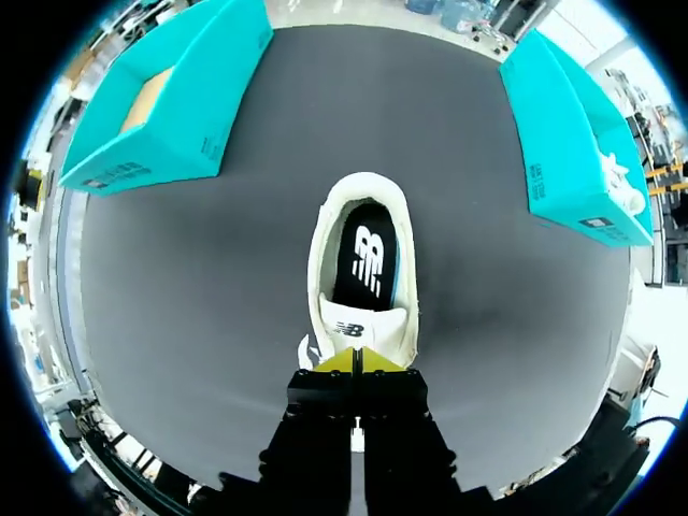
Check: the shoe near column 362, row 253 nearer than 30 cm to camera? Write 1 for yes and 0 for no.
1
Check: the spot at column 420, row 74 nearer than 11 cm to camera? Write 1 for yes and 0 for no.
0
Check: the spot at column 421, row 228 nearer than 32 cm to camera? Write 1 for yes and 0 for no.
1
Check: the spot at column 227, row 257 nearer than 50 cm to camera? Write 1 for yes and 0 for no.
1
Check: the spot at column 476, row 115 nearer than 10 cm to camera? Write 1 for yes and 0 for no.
0
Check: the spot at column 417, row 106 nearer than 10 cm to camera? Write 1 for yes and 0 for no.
0
